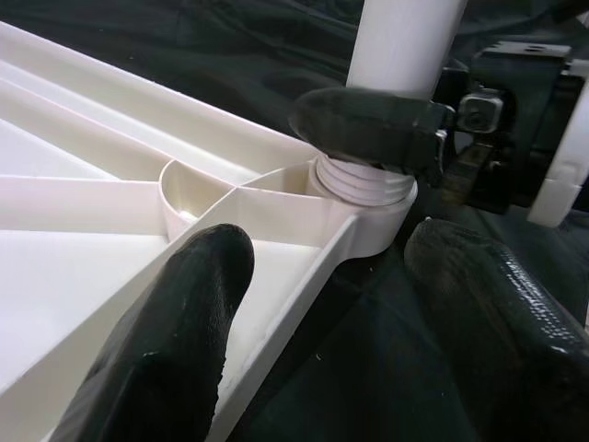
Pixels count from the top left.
**Question:** farther from camera: point (x=107, y=256) or point (x=127, y=327)?
**Answer:** Point (x=107, y=256)

**Question:** What depth does the camera see point (x=135, y=319) at, in centimetres?
**Answer:** Approx. 6.1 centimeters

**Question:** What margin of depth does point (x=209, y=109) have over point (x=299, y=215), in centimetres?
**Answer:** Approx. 3.0 centimeters

**Question:** I'm trying to tell which is farther from the camera, point (x=45, y=236) or point (x=315, y=404).
**Answer:** Point (x=45, y=236)

